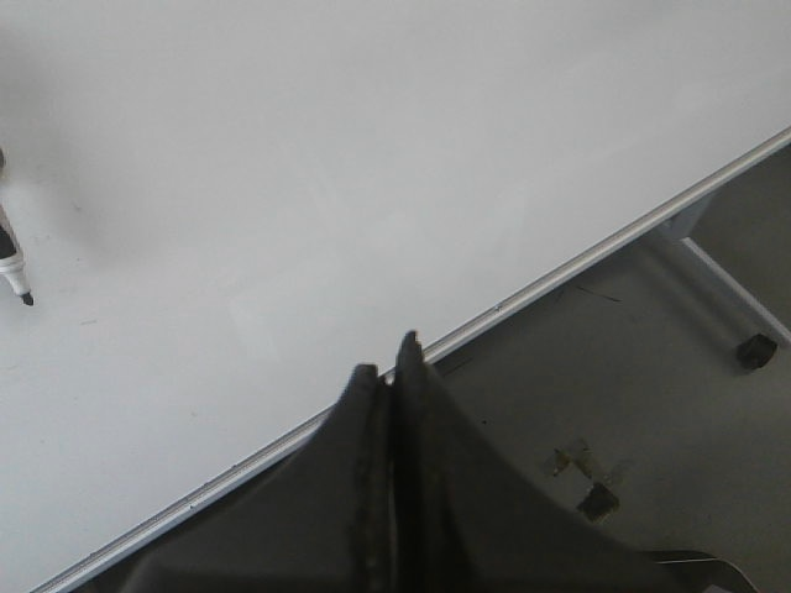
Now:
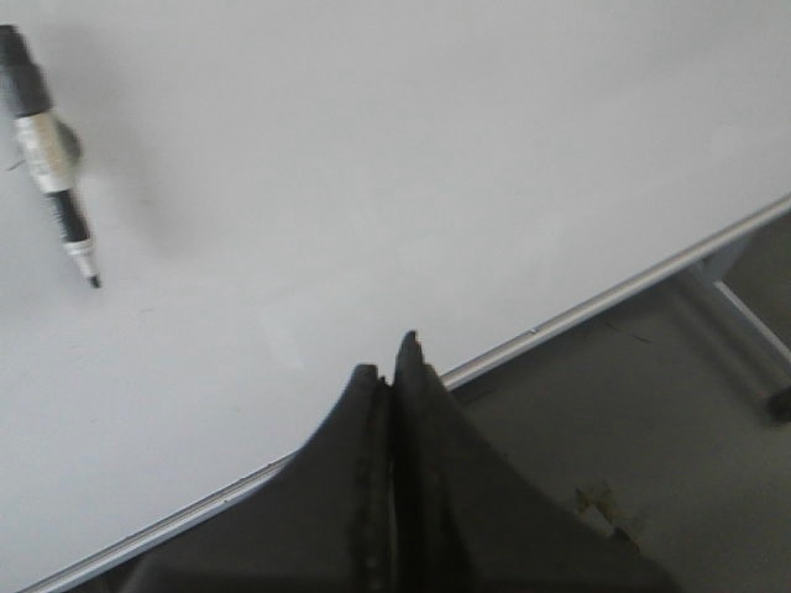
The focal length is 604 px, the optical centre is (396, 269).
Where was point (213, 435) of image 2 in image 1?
[175, 441]
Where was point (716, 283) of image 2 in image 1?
[683, 239]
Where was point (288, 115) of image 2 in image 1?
[223, 107]
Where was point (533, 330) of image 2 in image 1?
[498, 308]
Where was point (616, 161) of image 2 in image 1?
[571, 131]
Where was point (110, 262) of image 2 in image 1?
[43, 276]
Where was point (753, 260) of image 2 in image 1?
[718, 212]
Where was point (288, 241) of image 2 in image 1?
[236, 239]
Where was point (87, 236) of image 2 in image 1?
[13, 252]
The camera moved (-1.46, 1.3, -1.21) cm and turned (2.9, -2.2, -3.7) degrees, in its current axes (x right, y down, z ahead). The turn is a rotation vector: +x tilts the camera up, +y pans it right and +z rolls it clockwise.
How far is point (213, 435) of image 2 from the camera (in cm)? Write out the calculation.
Match in image 1: (175, 441)
Lens distortion: small
Without the rotation = (175, 441) rotated by (-2.9, 2.2, 3.7) degrees = (186, 458)
Shift in x = 186 - 213 = -27 px
Pixels from centre = 186 - 396 = -210 px
Depth = (focal length · move right - pixels from centre · move ahead) / shift = (604 · (-1.46) - (-210) · (-1.21)) / (-27) = (-881.84 - 254.1) / (-27) = -1135.94 / (-27) = 42.1 cm
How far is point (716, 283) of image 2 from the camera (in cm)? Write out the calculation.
Match in image 1: (683, 239)
Lens distortion: small
Without the rotation = (683, 239) rotated by (-2.9, 2.2, 3.7) degrees = (712, 289)
Shift in y = 289 - 283 = 6 px, too small to triangulate
Depth by eye ≈ 124.9 cm
